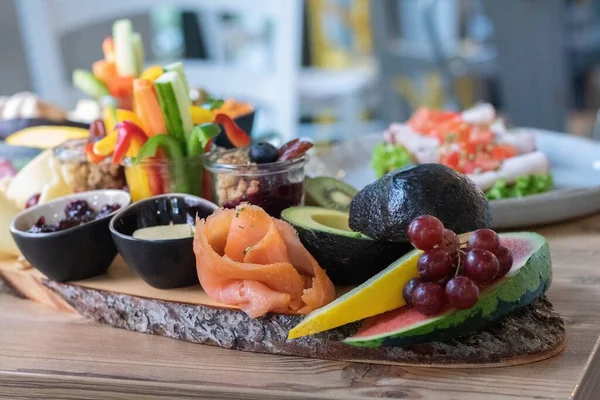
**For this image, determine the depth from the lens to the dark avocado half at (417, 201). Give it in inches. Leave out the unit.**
29.9

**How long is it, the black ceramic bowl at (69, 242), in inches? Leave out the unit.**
3.5

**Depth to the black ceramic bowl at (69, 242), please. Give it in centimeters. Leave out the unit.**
84.2

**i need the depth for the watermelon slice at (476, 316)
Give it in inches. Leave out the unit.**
28.3

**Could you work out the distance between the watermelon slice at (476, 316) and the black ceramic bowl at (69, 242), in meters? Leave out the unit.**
0.310

